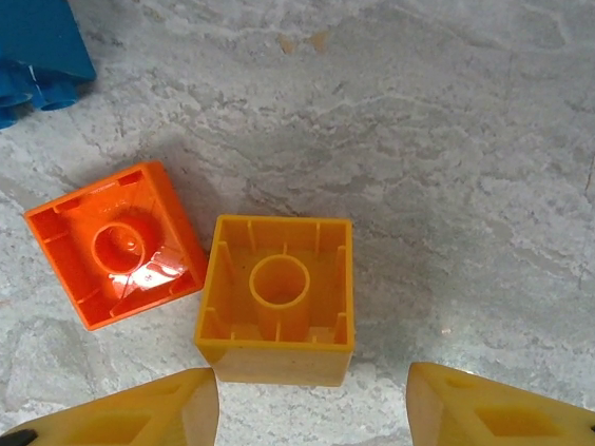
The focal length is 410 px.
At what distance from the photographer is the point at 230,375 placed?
10.0cm

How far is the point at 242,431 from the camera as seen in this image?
120mm

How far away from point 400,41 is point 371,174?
1.23 inches

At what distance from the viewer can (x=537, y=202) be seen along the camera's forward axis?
0.101 meters

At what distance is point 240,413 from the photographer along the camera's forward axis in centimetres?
11.9

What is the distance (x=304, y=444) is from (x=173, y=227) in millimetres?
76

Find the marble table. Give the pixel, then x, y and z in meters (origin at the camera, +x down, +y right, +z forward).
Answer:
(466,136), at (-0.021, 0.041, 0.099)

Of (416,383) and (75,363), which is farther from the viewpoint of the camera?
(75,363)

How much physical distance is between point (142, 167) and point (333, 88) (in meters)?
0.047

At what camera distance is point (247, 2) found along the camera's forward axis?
0.312ft

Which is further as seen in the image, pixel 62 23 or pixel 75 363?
pixel 75 363

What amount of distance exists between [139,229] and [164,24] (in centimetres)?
4.8

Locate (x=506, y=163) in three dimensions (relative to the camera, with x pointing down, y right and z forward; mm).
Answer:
(-15, 52, 100)

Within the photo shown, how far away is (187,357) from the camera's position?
11.6cm

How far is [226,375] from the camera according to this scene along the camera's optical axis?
3.92 inches

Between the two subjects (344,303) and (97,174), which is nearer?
(344,303)

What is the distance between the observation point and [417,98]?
0.321 ft

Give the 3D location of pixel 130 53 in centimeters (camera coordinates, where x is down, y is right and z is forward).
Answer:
(-4.0, -4.0, 9.9)

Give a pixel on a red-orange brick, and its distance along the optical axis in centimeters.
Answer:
(118,240), 10.2 centimeters
